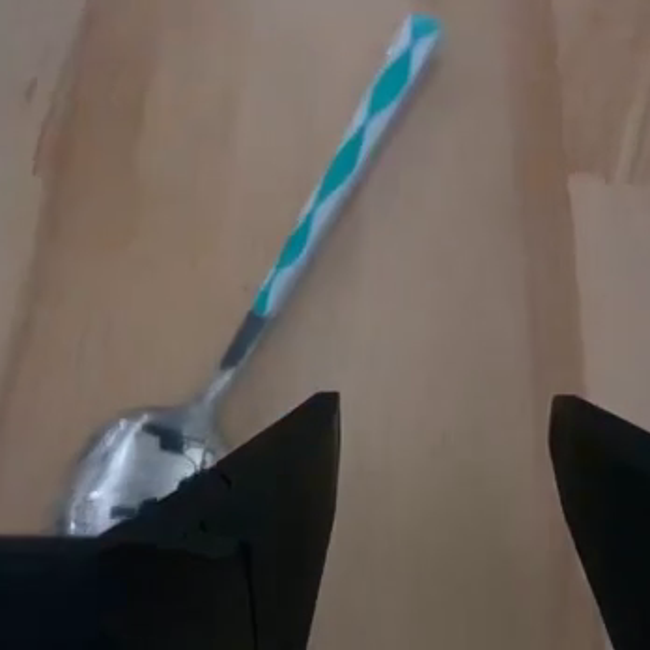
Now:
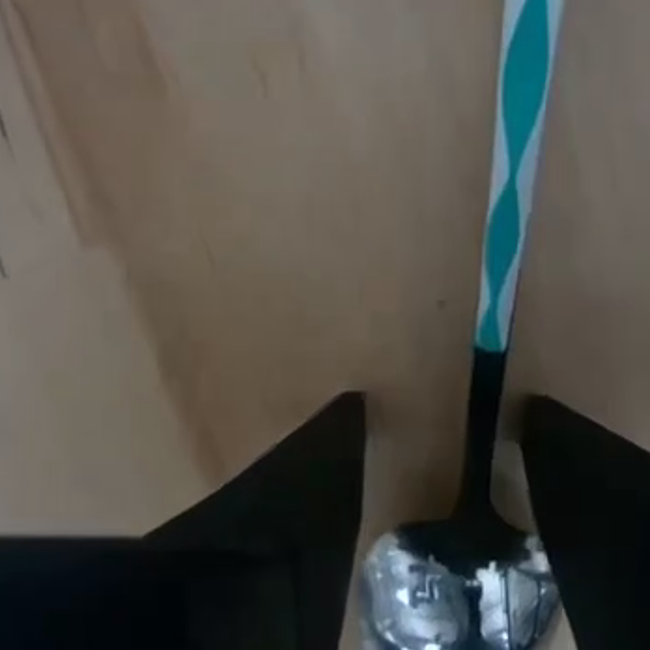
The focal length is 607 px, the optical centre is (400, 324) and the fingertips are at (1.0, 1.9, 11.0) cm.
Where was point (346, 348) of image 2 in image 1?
[166, 299]
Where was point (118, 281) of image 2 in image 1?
[40, 202]
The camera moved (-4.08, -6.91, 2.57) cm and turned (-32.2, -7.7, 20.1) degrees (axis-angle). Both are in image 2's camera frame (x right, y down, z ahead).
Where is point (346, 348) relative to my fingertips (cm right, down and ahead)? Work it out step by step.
In image 1: (166, 299)
Lens distortion: small
Without the rotation = (166, 299) rotated by (32.2, 7.7, -20.1) degrees = (168, 12)
Disparity in y = 12 - 348 = -336 px
Pixels from centre = 12 - 324 = -312 px
Depth = (focal length * move down - pixels from centre * move ahead) / disparity = (607 * (-6.91) - (-312) * 2.57) / (-336) = (-4194.37 - (-801.84)) / (-336) = -3392.53 / (-336) = 10.1 cm
Right of the camera = (x - centre x) * depth / focal length = (346 - 400) * 10.1 / 607 = -0.9 cm
Down from the camera = (y - centre y) * depth / focal length = (348 - 324) * 10.1 / 607 = 0.4 cm
Offset = (right, down, depth) - fingertips = (-0.9, 0.4, 10.1) - (1.0, 1.9, 11.0) = (-1.9, -1.5, -0.9) cm
Between the fingers? maybe
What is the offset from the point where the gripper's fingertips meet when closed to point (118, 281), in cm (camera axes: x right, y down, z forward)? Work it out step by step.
In image 1: (40, 202)
Lens distortion: small
Without the rotation = (40, 202) rotated by (32.2, 7.7, -20.1) degrees = (-16, -46)
Disparity in y = -46 - 281 = -327 px
Pixels from centre = -46 - 324 = -370 px
Depth = (focal length * move down - pixels from centre * move ahead) / disparity = (607 * (-6.91) - (-370) * 2.57) / (-327) = (-4194.37 - (-950.9)) / (-327) = -3243.47 / (-327) = 9.9 cm
Right of the camera = (x - centre x) * depth / focal length = (118 - 400) * 9.9 / 607 = -4.6 cm
Down from the camera = (y - centre y) * depth / focal length = (281 - 324) * 9.9 / 607 = -0.7 cm
Offset = (right, down, depth) - fingertips = (-4.6, -0.7, 9.9) - (1.0, 1.9, 11.0) = (-5.6, -2.6, -1.1) cm
Between the fingers? no
